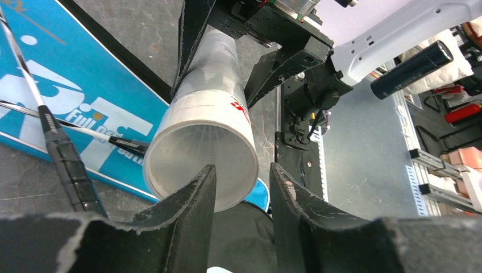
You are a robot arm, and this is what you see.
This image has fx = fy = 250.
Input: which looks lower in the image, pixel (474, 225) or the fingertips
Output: Pixel (474, 225).
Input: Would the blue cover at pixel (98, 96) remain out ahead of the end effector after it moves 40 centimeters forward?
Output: No.
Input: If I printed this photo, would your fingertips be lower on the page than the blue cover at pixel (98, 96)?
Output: Yes.
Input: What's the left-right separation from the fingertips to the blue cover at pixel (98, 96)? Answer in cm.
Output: 20.2 left
